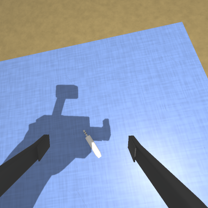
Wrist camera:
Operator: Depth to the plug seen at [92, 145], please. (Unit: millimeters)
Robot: I'd estimate 212 mm.
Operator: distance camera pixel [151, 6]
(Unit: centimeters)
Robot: It's about 113.2 cm away.
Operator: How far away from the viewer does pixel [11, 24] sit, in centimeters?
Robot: It's roughly 122.8 cm from the lens.
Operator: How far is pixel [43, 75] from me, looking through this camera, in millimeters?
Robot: It's 266 mm away.
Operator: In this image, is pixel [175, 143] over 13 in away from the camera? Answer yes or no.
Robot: No.
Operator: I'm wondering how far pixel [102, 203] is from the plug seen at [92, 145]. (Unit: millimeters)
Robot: My estimate is 93 mm.
